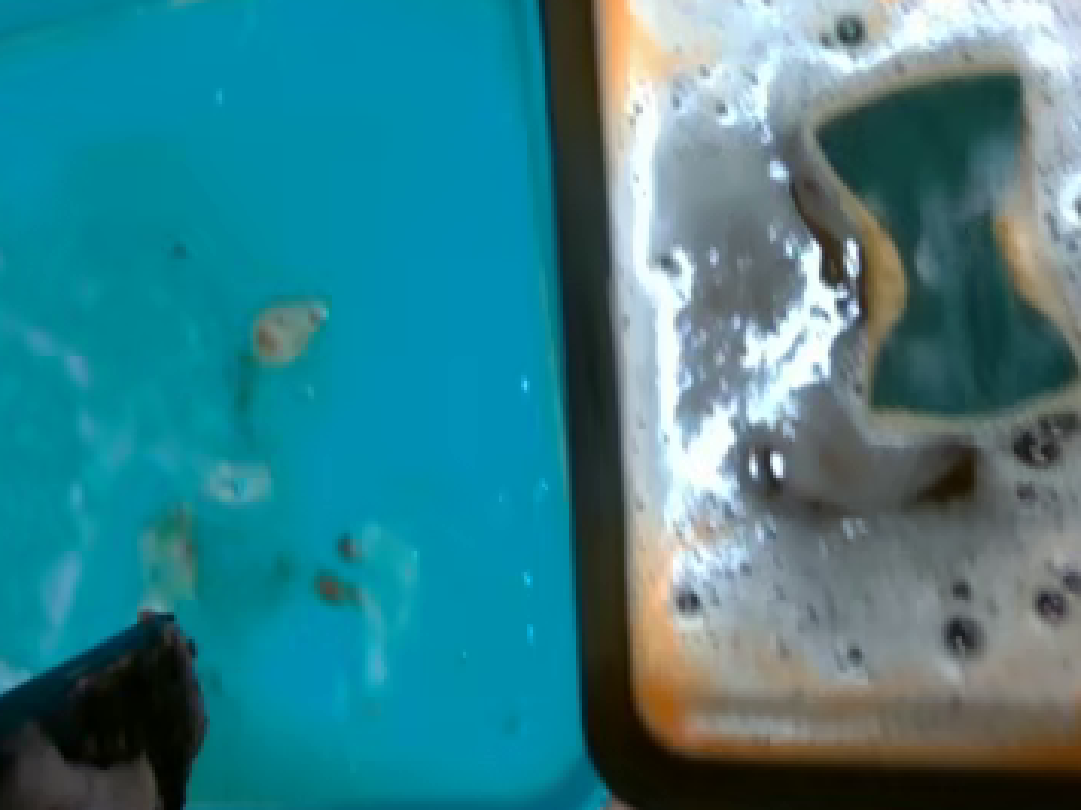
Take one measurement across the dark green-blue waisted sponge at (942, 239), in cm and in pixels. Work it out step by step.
Physical size ~ 8.4 cm
Endpoints: (914, 87), (976, 416)
Size in pixels = sqrt((976 - 914)**2 + (416 - 87)**2) = 335 px
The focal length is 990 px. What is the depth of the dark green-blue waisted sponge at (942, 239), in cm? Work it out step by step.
Distance from the camera = focal length * physical size / size in pixels = 990 * 8.4 / 335 = 24.8 cm
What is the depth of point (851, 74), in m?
0.28
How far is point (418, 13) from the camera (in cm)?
31.6
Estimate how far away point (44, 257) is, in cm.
34.8
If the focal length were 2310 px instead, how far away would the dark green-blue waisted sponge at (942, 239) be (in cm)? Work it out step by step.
Distance from the camera = focal length * physical size / size in pixels = 2310 * 8.4 / 335 = 57.9 cm
